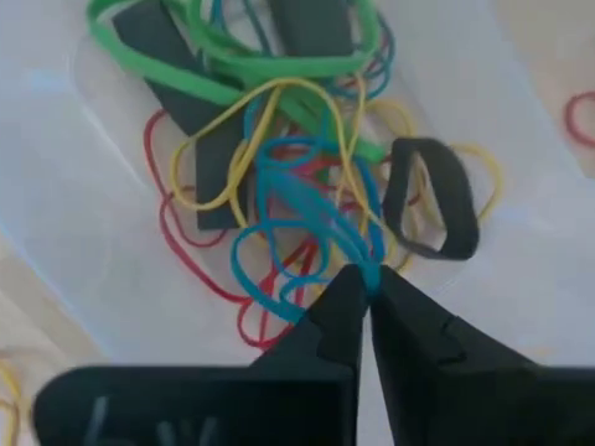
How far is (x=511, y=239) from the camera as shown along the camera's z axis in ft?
0.60

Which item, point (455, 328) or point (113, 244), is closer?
point (455, 328)

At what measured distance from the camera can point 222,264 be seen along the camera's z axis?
169 mm

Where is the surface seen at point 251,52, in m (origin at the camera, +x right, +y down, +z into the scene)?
(-0.017, -0.062, 0.146)

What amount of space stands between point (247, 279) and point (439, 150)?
0.302 ft

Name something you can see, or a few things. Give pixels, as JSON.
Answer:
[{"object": "thin blue rubber band", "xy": [293, 203]}]

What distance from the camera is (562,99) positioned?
177 millimetres

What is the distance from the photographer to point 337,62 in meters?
0.13

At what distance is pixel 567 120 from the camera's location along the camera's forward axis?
0.18 meters

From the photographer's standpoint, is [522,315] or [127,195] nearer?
[127,195]

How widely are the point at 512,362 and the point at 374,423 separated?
15.1 cm

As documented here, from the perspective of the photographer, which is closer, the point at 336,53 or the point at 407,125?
the point at 336,53

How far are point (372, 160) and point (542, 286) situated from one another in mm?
113

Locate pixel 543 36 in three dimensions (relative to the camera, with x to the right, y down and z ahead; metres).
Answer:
(0.111, -0.084, 0.173)

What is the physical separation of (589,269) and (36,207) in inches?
9.89

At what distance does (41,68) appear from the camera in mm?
160

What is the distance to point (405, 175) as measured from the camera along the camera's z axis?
153 mm

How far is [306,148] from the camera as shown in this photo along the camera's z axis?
0.15 meters
